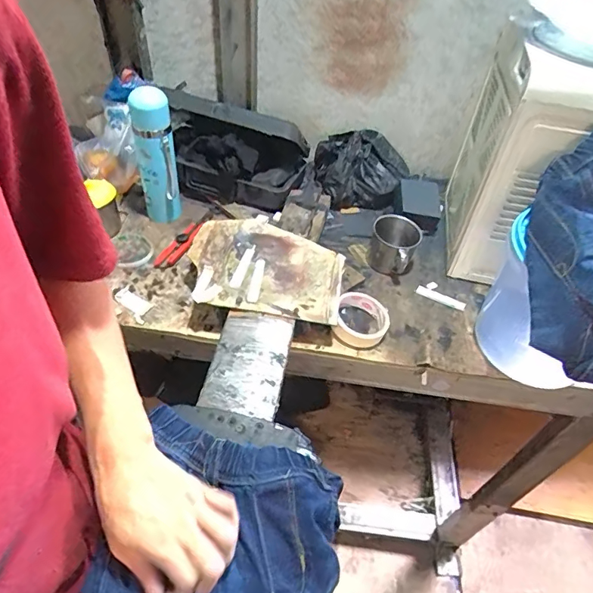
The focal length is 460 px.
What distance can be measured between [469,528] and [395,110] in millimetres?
1039

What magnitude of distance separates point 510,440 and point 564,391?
0.772 meters

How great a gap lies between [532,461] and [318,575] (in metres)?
0.642

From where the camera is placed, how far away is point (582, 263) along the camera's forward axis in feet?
1.729

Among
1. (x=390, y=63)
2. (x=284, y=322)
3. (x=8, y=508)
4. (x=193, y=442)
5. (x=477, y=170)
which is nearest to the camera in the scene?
(x=8, y=508)

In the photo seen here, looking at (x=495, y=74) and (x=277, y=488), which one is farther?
(x=495, y=74)

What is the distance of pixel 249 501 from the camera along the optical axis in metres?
0.473

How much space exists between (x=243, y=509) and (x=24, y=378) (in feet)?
0.872

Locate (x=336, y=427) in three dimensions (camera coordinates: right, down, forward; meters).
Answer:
(0.130, 0.429, 1.500)

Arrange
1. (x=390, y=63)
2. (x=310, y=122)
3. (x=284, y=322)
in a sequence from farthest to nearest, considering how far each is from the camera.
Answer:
(x=310, y=122), (x=390, y=63), (x=284, y=322)

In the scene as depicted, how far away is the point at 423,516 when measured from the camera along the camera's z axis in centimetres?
132.5

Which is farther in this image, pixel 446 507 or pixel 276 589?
pixel 446 507

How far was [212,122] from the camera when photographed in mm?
844

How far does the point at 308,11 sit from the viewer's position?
3.077 ft

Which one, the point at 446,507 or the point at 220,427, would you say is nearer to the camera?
the point at 220,427

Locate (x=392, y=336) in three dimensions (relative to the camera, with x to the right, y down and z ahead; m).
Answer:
(0.152, 0.064, 0.730)

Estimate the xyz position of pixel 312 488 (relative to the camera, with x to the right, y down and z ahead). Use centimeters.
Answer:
(1.7, 19.7, 47.1)

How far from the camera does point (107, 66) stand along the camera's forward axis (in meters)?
0.914

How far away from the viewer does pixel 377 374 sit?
0.722 metres

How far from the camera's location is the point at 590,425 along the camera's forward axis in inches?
30.84

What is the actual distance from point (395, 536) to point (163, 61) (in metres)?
1.360

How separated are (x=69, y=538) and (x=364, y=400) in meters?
1.235

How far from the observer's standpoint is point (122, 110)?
0.937 m
